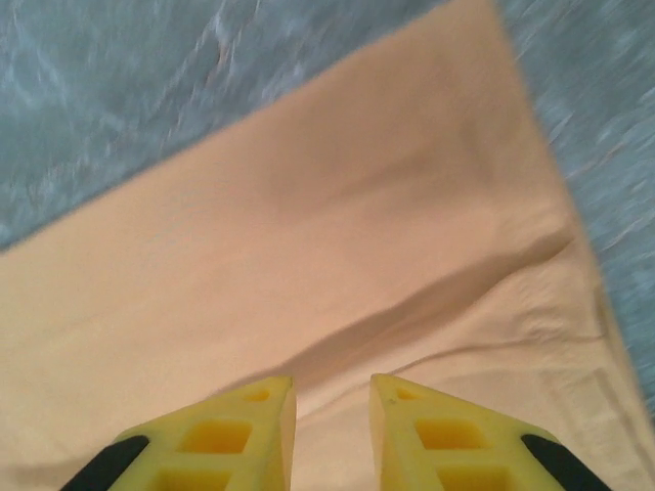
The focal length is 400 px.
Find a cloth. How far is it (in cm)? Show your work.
Pixel: (381, 224)
Endpoints: (19, 245), (587, 245)
Size in the image = 587 - 19 = 568 px
Actual size ≈ 22.6 cm
Distance from the camera = focal length * actual size / size in the image = 400 * 22.6 / 568 = 15.9 cm
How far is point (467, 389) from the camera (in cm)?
15.6
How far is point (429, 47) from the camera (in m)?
0.128
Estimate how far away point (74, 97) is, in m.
0.151
